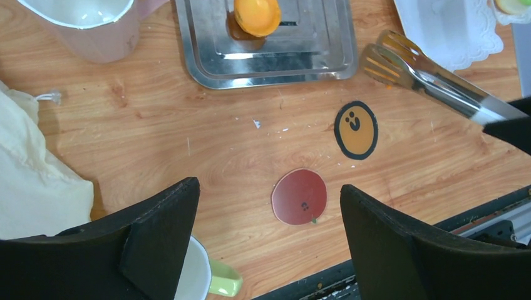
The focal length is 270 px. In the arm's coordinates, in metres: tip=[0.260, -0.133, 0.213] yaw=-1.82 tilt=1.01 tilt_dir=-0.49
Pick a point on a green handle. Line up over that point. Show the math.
Green handle: at (227, 280)
Where the gripper would land: (212, 180)
Gap right in the image ≈ 0.002 m
Gap up in the image ≈ -0.090 m
Image right, in the arm's axes = (cos(yaw), sin(yaw)) = (cos(-1.82), sin(-1.82)) = (-0.247, -0.969)
Image up, in the arm's axes = (-sin(yaw), cos(yaw)) = (0.969, -0.247)
Move = gap right · image right + gap up · image up = 0.002 · (-0.247, -0.969) + (-0.090) · (0.969, -0.247) = (-0.088, 0.020) m
New position = tip + move = (0.260, -0.133) + (-0.088, 0.020) = (0.172, -0.113) m
Length of the move = √((-0.088)² + 0.020²) = 0.090 m
Lined up already (within 0.02 m)? 0.090 ≥ 0.02, so no
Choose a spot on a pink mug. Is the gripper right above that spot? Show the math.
Pink mug: at (91, 40)
Where the gripper would land: (212, 180)
Gap right in the image ≈ -0.118 m
Gap up in the image ≈ 0.113 m
Image right, in the arm's axes = (cos(yaw), sin(yaw)) = (cos(-1.82), sin(-1.82)) = (-0.247, -0.969)
Image up, in the arm's axes = (-sin(yaw), cos(yaw)) = (0.969, -0.247)
Move = gap right · image right + gap up · image up = -0.118 · (-0.247, -0.969) + 0.113 · (0.969, -0.247) = (0.139, 0.086) m
New position = tip + move = (0.260, -0.133) + (0.139, 0.086) = (0.399, -0.047) m
Length of the move = √(0.139² + 0.086²) = 0.163 m
Lined up (within 0.02 m)? 0.163 ≥ 0.02, so no
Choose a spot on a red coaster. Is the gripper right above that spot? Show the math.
Red coaster: at (299, 192)
Where the gripper would land: (212, 180)
Gap right in the image ≈ 0.124 m
Gap up in the image ≈ -0.015 m
Image right, in the arm's axes = (cos(yaw), sin(yaw)) = (cos(-1.82), sin(-1.82)) = (-0.247, -0.969)
Image up, in the arm's axes = (-sin(yaw), cos(yaw)) = (0.969, -0.247)
Move = gap right · image right + gap up · image up = 0.124 · (-0.247, -0.969) + (-0.015) · (0.969, -0.247) = (-0.045, -0.116) m
New position = tip + move = (0.260, -0.133) + (-0.045, -0.116) = (0.215, -0.249) m
Length of the move = √((-0.045)² + (-0.116)²) = 0.124 m
Lined up (within 0.02 m)? 0.124 ≥ 0.02, so no
